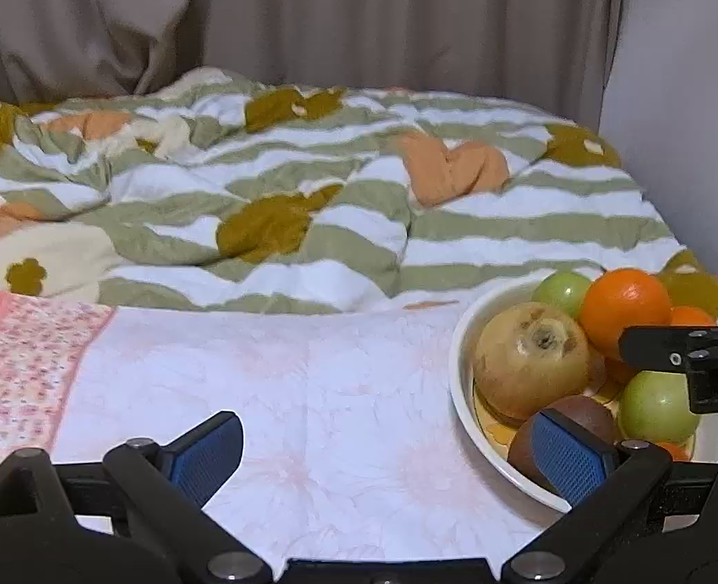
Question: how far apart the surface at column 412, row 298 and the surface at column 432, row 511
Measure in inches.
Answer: About 16.6 in apart.

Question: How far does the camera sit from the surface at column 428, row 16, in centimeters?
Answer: The depth is 121.9 cm.

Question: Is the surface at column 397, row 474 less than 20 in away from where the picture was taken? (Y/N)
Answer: Y

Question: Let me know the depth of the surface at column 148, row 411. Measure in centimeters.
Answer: Maybe 30.7 cm.

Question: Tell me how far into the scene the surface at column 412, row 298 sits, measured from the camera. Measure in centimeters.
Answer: The surface at column 412, row 298 sits about 66.8 cm away.

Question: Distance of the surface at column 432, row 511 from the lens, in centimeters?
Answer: Somewhere near 26.3 cm.

